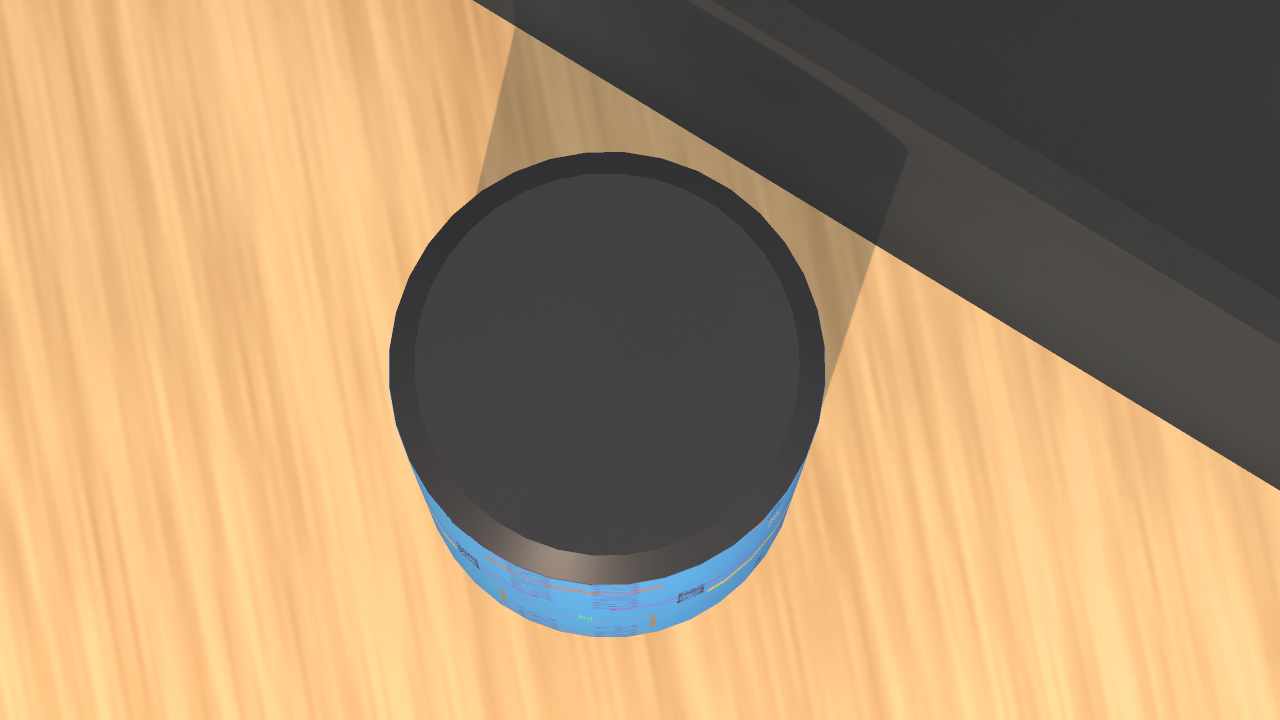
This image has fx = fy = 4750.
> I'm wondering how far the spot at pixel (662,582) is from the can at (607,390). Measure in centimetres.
3.1 cm.
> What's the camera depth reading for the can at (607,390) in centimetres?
71.4 cm.
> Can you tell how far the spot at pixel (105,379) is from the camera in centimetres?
83.6 cm.
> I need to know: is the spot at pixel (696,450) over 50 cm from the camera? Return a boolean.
True
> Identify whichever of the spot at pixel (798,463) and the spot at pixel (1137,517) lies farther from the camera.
The spot at pixel (1137,517).
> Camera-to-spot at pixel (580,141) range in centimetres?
84.2 cm.
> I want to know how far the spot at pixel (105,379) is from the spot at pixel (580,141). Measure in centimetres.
9.4 cm.
